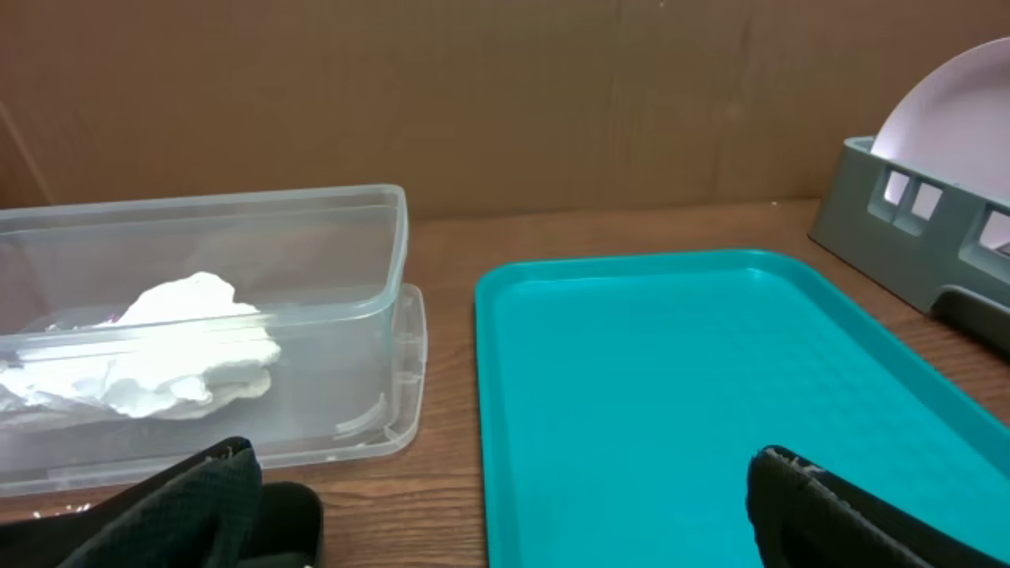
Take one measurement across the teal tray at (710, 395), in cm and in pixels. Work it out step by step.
Real size ≈ 31.0 cm
Edge pixels: (480, 413), (979, 404)
Apparent size = √((979 - 480)² + (413 - 404)²) = 499 px
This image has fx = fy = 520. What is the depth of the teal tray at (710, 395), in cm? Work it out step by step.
Depth = focal length × real size / apparent size = 520 × 31.0 / 499 = 32.3 cm
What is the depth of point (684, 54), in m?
0.54
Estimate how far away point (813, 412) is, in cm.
33.0
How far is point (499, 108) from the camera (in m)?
0.55
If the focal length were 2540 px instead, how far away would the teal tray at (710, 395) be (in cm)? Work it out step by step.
Depth = focal length × real size / apparent size = 2540 × 31.0 / 499 = 157.8 cm
